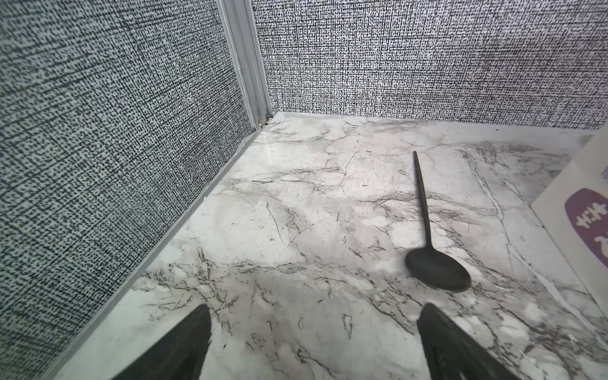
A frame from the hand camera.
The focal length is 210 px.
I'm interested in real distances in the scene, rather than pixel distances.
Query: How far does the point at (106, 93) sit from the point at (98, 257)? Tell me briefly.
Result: ~16.8 cm
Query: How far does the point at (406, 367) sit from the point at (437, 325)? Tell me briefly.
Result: ~10.2 cm
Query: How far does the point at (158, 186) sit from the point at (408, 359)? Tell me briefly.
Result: ~33.6 cm
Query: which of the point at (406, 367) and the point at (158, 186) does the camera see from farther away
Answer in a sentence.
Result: The point at (158, 186) is further.
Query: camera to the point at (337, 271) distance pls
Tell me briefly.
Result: 19.8 cm from the camera.
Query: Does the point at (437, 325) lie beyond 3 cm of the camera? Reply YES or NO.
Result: YES
